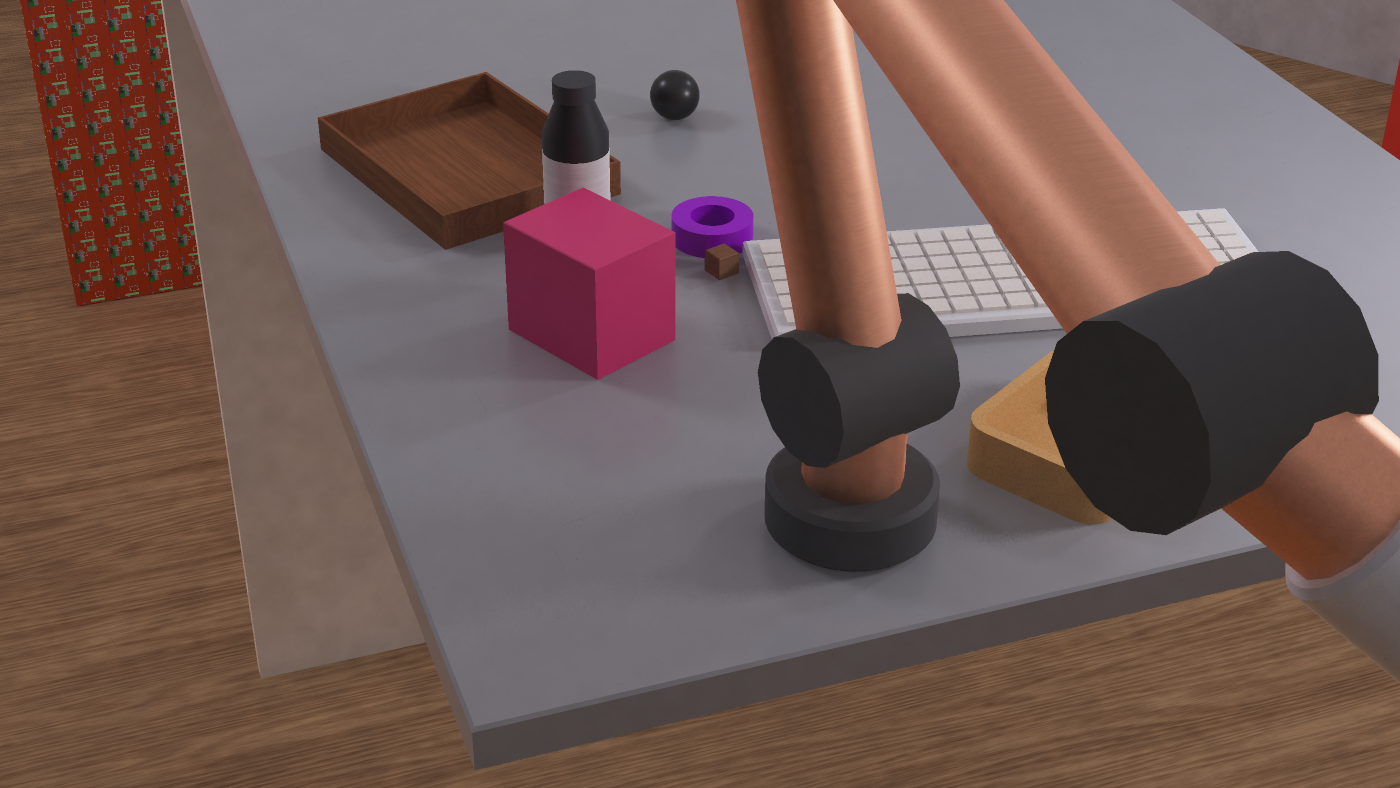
The tray near (x=448, y=155) vs the box near (x=590, y=282), which is nearer the lens? Format: JSON
=> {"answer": "box"}
Depth to the block near (x=721, y=261), please. (in m) Format: JSON
=> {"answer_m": 1.43}
Quick one: depth of the point at (x=949, y=283) (m)? Format: JSON
=> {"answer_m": 1.40}
Where along the depth axis is the point at (x=196, y=260), counting from the camera (m)? Format: JSON
=> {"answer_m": 3.23}
Give the depth of the point at (x=442, y=16) relative to the camera. (in m) Format: JSON
=> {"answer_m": 1.82}
Please tell me the depth of the point at (x=164, y=587) as seen from the camera. (in m) Format: JSON
=> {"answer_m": 2.62}
